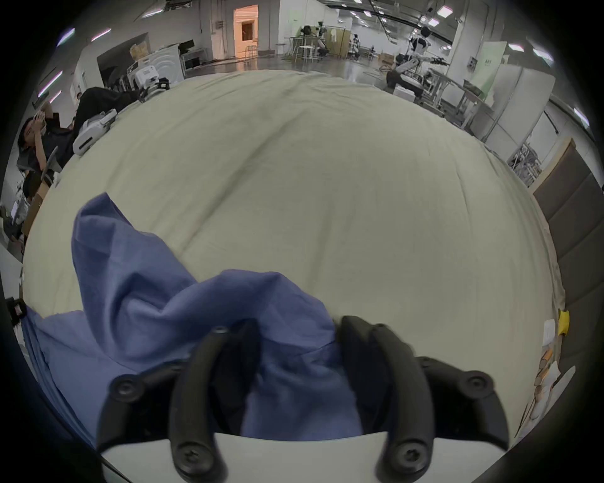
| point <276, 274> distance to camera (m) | 0.112 |
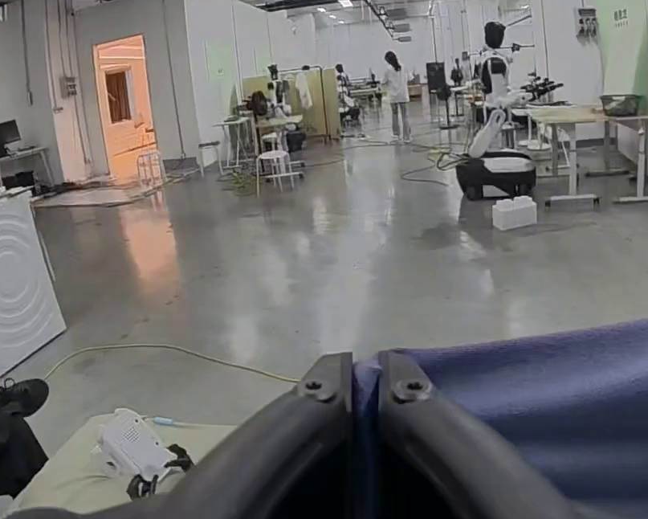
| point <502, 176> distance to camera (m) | 3.547 |
